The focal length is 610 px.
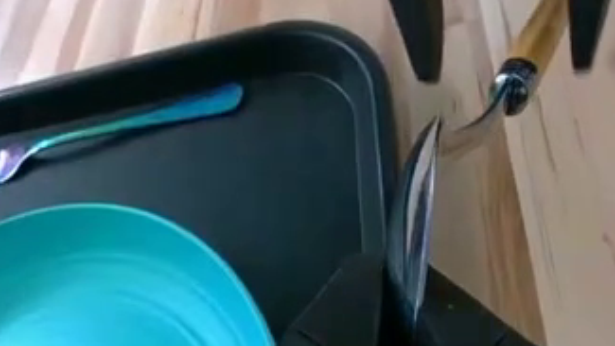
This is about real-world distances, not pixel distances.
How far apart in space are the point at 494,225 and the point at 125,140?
0.216 m

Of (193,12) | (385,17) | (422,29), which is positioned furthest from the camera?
(193,12)

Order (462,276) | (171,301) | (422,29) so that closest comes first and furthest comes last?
(422,29) → (462,276) → (171,301)

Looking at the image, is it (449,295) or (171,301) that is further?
(171,301)

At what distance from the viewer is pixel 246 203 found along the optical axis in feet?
1.022

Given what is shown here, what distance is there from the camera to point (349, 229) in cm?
28.5

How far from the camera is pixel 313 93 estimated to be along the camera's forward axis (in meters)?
0.338

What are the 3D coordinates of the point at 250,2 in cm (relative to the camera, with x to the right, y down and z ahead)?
(-3.6, -11.1, 40.2)

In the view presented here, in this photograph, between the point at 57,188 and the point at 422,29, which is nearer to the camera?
the point at 422,29

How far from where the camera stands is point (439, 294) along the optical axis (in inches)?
3.40

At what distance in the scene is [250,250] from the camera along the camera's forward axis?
0.295m

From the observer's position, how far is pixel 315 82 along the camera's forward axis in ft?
1.121

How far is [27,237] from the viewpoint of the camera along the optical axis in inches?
11.88

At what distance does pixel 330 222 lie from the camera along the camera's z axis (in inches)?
11.41

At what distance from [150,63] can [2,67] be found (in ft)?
0.505

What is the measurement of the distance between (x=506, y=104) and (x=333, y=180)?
164 millimetres

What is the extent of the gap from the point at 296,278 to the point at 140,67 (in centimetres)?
16.7

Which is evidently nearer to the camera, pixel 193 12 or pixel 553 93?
pixel 553 93

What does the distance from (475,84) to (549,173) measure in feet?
0.212

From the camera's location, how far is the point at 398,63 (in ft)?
1.093

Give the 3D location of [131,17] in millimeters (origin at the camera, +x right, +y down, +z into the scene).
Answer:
(-123, -109, 434)

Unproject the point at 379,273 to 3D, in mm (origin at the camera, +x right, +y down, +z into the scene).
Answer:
(11, 16, 95)

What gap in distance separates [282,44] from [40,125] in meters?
0.167
